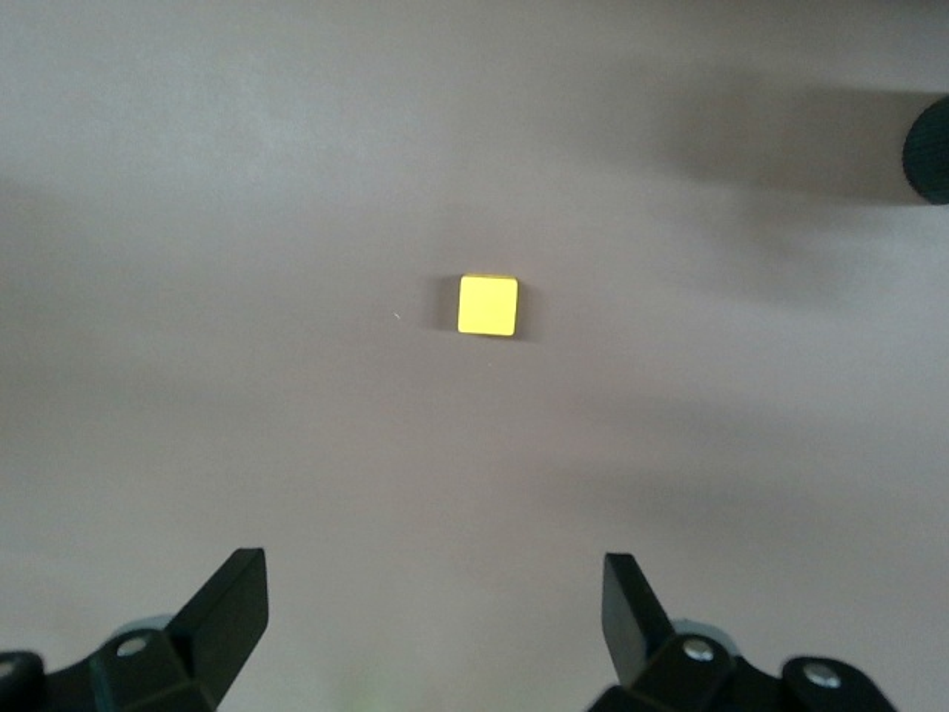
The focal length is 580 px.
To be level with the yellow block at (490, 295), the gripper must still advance fourteen inches.
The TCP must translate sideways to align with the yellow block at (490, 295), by one inch to the right.
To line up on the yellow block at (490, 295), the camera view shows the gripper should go up.
